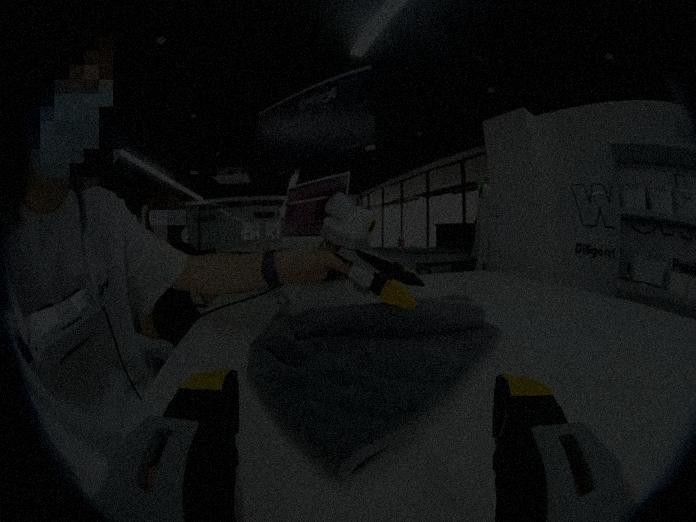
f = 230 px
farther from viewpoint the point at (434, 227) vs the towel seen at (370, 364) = The point at (434, 227)
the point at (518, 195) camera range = 2.08 m
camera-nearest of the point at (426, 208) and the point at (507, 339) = The point at (507, 339)
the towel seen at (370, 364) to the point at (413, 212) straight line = 5.13 m
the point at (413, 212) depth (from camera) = 5.03 m
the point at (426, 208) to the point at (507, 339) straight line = 4.70 m
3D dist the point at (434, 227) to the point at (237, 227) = 4.89 m
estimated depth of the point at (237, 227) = 5.43 m
